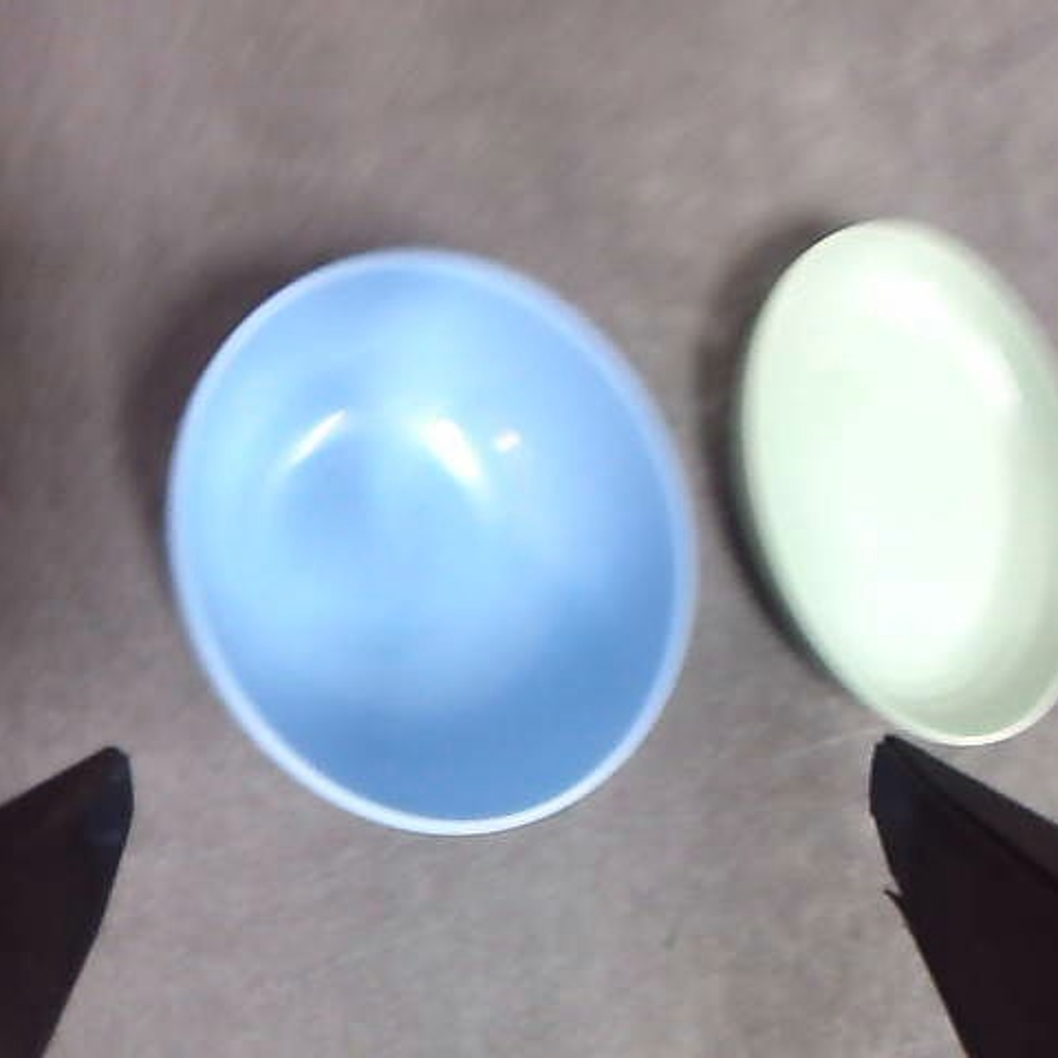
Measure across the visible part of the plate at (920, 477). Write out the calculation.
True size ≈ 19.7 cm
Edges: (831, 234), (999, 740)
Apparent size = √((999 − 831)² + (740 − 234)²) = 533 px
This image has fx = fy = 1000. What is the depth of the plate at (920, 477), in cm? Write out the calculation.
Depth = focal length × true size ÷ apparent size = 1000 × 19.7 ÷ 533 = 37.0 cm
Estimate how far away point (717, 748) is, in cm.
33.6
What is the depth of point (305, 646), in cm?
25.9
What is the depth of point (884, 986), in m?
0.357
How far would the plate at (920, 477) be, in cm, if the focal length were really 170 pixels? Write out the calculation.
Depth = focal length × true size ÷ apparent size = 170 × 19.7 ÷ 533 = 6.3 cm
